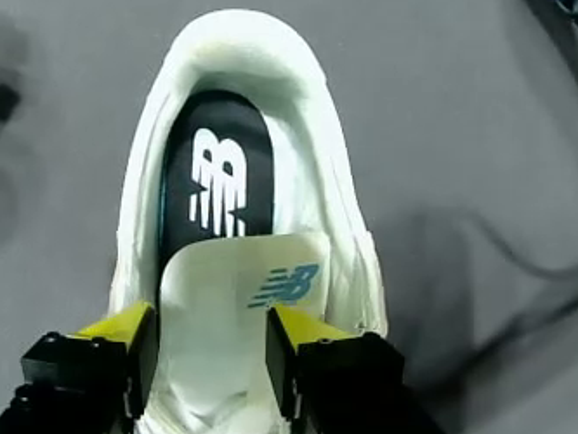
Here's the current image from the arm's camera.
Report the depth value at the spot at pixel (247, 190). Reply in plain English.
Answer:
Maybe 7.2 inches.
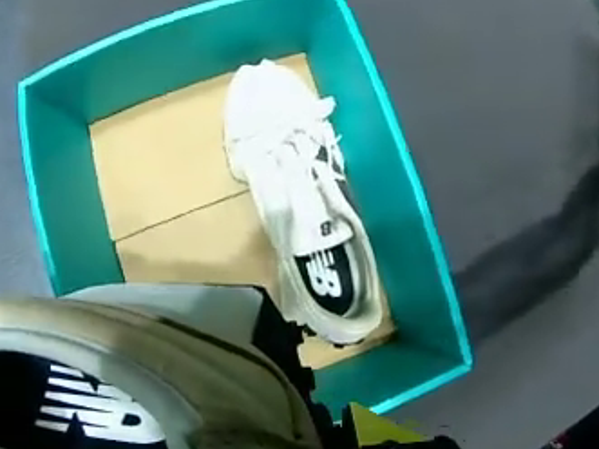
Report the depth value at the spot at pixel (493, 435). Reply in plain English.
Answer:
Maybe 16.7 inches.
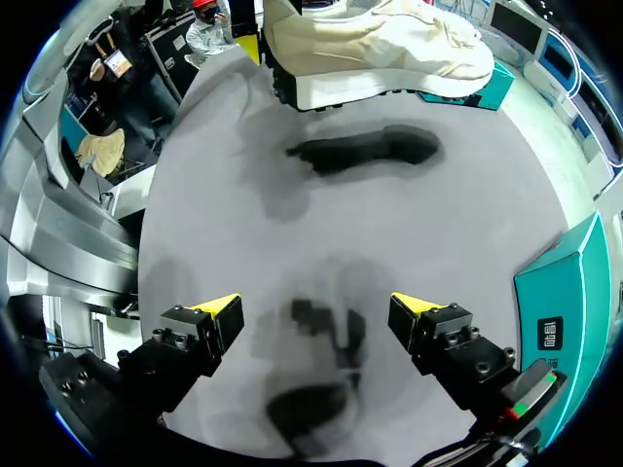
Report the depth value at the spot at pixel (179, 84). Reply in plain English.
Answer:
Maybe 49.5 inches.
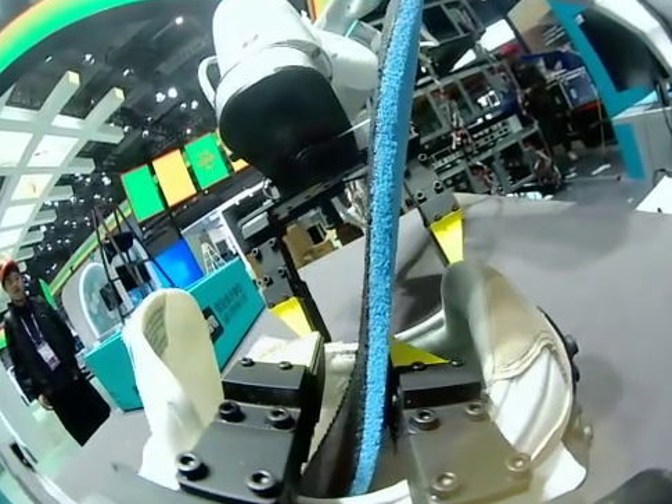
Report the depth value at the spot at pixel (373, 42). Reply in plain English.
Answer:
Maybe 21.4 inches.
